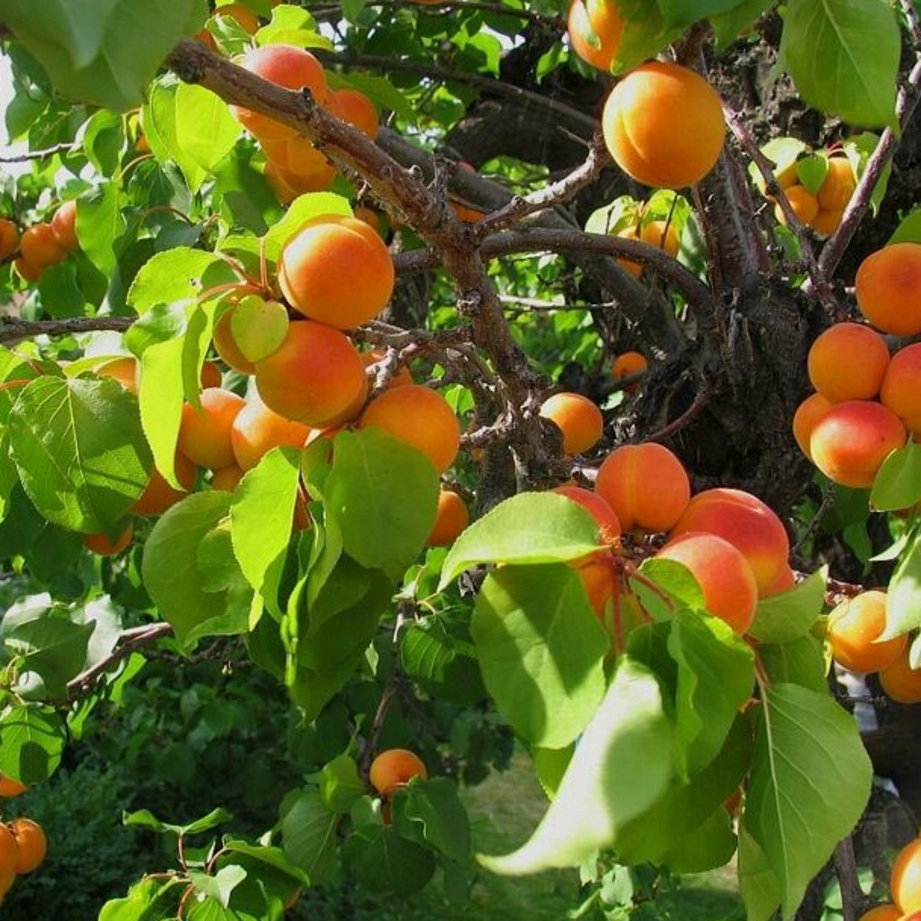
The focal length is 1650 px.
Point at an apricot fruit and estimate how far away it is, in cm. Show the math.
Pixel: (664, 126)
Edge pixels: (633, 70), (696, 184)
Size in pixels = sqrt((696 - 633)^2 + (184 - 70)^2) = 130 px
Actual size: about 4.9 cm
Distance = focal length * actual size / size in pixels = 1650 * 4.9 / 130 = 62.2 cm
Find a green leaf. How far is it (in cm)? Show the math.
Pixel: (803, 783)
Edge pixels: (791, 917), (809, 689)
Size in pixels = sqrt((809 - 791)^2 + (917 - 689)^2) = 229 px
Actual size: about 7.2 cm
Distance = focal length * actual size / size in pixels = 1650 * 7.2 / 229 = 51.9 cm
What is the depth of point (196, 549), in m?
0.655
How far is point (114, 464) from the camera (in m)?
0.681
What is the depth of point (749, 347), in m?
0.933
